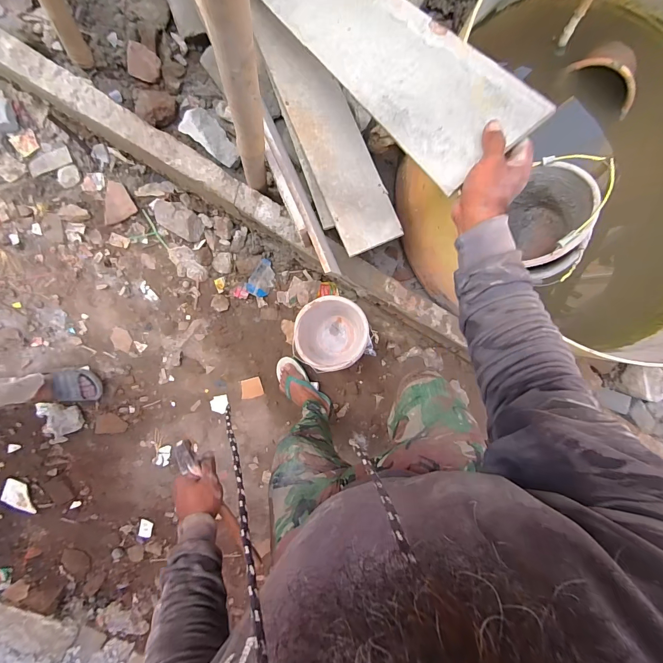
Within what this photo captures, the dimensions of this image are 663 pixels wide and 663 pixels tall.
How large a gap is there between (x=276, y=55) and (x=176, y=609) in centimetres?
132.3

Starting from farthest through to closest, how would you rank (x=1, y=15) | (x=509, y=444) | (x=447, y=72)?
(x=1, y=15)
(x=447, y=72)
(x=509, y=444)

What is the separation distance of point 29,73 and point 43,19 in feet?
0.818

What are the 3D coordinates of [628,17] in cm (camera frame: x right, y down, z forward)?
(91.9, -97.0, 107.1)

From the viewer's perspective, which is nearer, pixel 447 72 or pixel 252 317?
pixel 447 72

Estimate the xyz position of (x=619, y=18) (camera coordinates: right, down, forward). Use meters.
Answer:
(0.898, -0.973, 1.077)

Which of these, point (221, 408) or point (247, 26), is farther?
point (221, 408)

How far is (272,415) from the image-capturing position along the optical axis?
1377 mm

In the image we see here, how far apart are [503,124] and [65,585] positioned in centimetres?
195.5

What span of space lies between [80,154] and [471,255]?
1.424 m

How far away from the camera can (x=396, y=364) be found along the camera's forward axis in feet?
4.658

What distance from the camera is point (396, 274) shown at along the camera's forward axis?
1247 mm

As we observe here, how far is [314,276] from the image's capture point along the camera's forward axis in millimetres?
1362

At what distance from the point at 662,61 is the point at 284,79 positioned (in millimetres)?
1233

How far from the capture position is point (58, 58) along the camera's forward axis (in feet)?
3.431

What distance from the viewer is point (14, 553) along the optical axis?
4.163 feet

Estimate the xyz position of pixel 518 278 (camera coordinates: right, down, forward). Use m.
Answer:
(0.233, -0.066, 0.429)

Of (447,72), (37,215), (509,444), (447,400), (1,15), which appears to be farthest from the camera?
(37,215)

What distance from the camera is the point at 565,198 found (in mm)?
971

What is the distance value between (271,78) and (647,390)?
1.789 meters

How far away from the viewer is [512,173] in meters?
0.436

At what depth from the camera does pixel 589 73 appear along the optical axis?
1.065m

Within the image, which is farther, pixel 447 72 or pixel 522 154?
pixel 447 72
